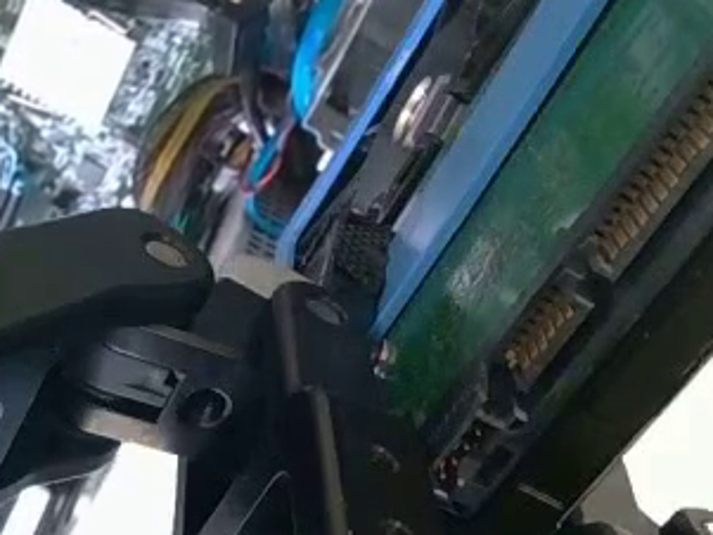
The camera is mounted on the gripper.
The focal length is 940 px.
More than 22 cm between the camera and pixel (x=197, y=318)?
No.
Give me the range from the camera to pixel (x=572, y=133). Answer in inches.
~4.3 in.
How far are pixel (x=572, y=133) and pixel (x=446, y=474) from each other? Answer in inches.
~1.7 in.
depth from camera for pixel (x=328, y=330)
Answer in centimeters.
~11.2 cm.
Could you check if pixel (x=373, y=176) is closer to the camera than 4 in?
No.
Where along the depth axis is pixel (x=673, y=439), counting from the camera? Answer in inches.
~20.1 in.
